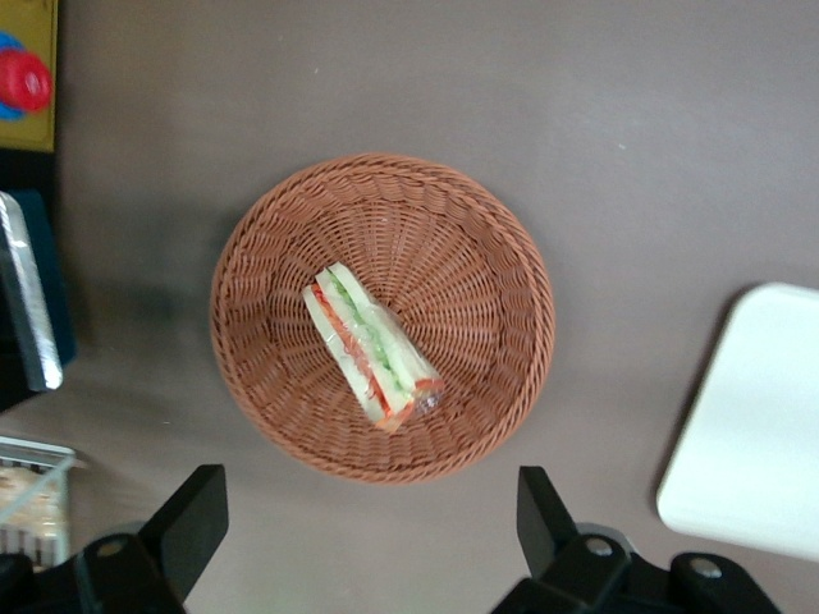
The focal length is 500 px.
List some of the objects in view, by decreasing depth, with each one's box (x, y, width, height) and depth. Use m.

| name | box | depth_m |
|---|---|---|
| wrapped sandwich | [0, 467, 67, 72] | 0.529 |
| white plastic tray | [0, 436, 76, 132] | 0.517 |
| white plastic tray | [658, 284, 161, 276] | 0.494 |
| brown wicker basket | [211, 154, 343, 330] | 0.446 |
| wrapped sandwich | [303, 262, 140, 170] | 0.367 |

